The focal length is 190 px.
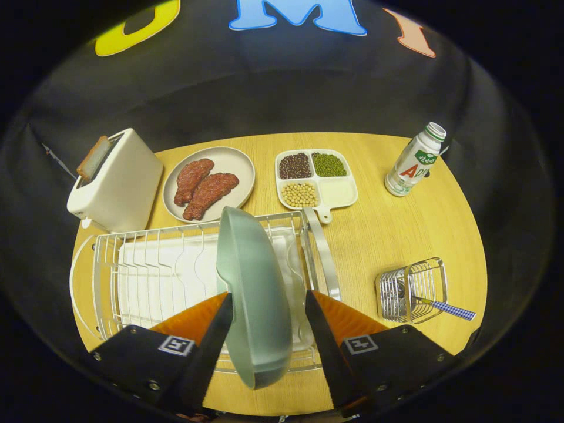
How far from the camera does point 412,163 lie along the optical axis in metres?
0.27

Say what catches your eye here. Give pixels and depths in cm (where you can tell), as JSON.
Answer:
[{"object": "small wire basket", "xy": [412, 285]}, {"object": "white toaster", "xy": [118, 179], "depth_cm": 24.0}, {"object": "white wire dish rack", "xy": [127, 276]}, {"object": "pale green plate", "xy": [251, 276]}, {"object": "drink bottle", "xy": [415, 160], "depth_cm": 26.1}, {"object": "spoon", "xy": [449, 309]}]

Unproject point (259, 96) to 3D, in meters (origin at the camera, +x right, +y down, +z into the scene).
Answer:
(-0.056, -0.354, 0.427)

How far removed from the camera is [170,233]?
1.033 feet

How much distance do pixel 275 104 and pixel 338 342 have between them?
0.57 metres

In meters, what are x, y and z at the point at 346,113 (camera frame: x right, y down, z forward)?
(0.203, -0.350, 0.503)

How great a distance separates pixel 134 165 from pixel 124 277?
0.26 metres

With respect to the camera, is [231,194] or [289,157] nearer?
[231,194]

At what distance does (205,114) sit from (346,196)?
1.459ft

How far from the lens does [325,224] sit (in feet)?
1.09

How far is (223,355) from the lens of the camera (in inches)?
7.89

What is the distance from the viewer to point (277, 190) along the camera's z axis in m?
0.37

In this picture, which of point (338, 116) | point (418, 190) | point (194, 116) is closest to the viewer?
point (418, 190)

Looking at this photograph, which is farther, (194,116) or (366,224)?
(194,116)

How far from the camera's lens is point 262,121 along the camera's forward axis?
1.669 ft

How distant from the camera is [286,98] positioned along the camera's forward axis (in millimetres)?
443

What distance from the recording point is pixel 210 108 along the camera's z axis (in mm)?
433

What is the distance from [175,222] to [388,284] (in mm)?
390
